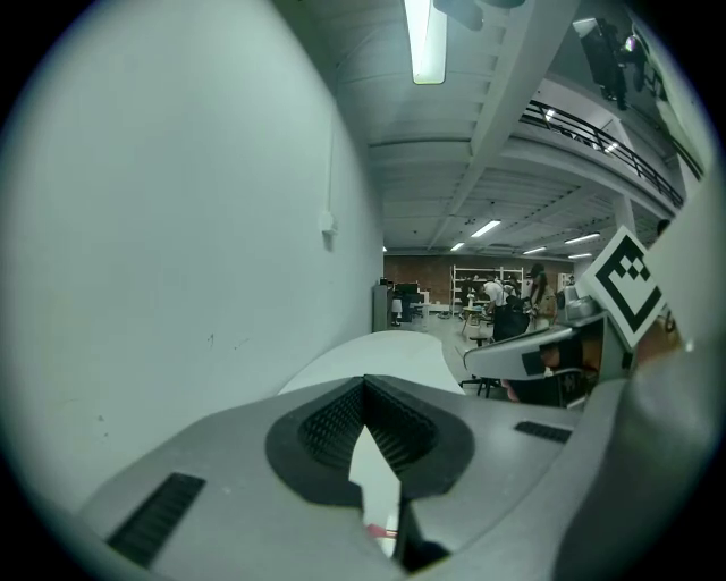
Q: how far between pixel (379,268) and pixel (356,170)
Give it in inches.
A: About 50 in.
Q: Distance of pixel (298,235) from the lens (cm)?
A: I'd estimate 55 cm.
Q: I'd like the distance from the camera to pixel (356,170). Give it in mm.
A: Somewhere near 1122 mm.
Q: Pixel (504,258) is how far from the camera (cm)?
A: I'd estimate 423 cm.
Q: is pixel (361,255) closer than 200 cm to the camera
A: Yes.
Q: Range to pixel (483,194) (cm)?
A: Its depth is about 232 cm.
